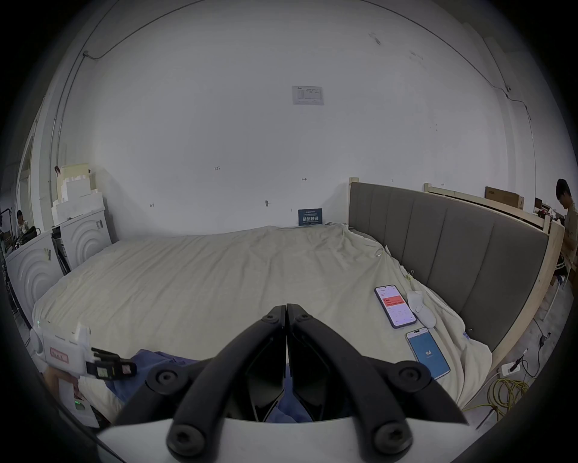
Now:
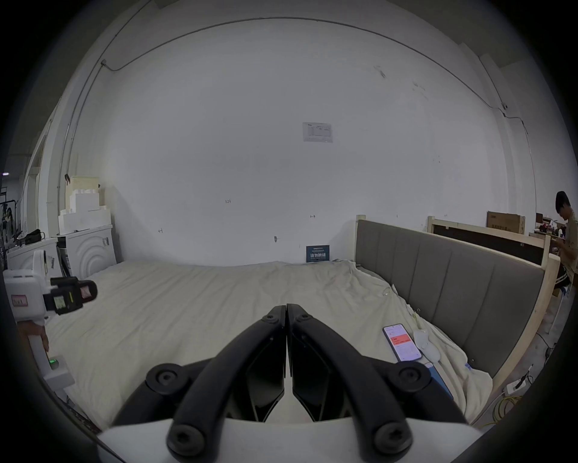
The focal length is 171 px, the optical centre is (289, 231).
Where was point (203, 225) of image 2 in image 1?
[194, 194]
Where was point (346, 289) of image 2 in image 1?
[337, 250]
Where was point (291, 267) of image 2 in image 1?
[283, 230]
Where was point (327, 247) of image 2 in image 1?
[320, 210]
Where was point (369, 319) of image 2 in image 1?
[361, 279]
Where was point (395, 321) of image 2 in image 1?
[388, 282]
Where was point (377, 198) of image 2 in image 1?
[370, 162]
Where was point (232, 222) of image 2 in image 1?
[222, 189]
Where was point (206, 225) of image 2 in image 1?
[196, 194]
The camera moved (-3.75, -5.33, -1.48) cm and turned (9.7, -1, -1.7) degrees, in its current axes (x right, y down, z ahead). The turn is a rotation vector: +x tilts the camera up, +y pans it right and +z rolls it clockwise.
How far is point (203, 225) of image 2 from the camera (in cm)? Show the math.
Same point in image 1: (194, 194)
Lens distortion: too large to triangulate
Estimated depth ≈ 118.9 cm
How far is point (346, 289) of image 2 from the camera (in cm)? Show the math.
Same point in image 1: (337, 250)
Lens distortion: small
Corrected for the turn = (337, 250) rotated by (-9.7, 1, 1.7) degrees = (341, 282)
Disparity in y = 282 - 289 = -7 px, too small to triangulate
Estimated depth ≈ 75.7 cm
